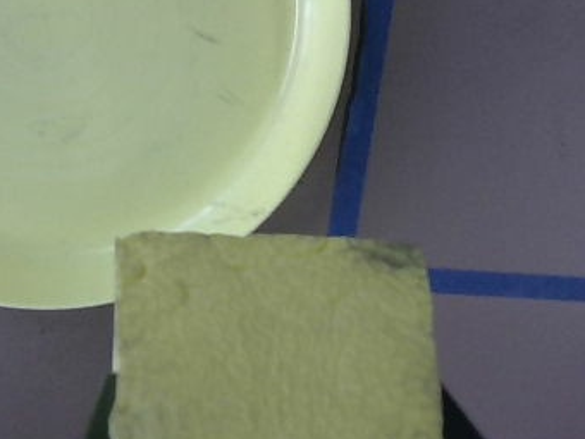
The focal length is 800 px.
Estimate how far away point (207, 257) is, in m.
0.147
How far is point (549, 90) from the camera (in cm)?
26.6
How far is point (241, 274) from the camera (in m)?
0.144
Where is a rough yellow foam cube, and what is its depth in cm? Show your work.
Pixel: (277, 396)
Edge pixels: (119, 381), (437, 381)
Size in pixels = 437 - 119 = 318 px
Physical size: about 5.3 cm
Distance from the camera = focal length * physical size / size in pixels = 800 * 5.3 / 318 = 13.3 cm
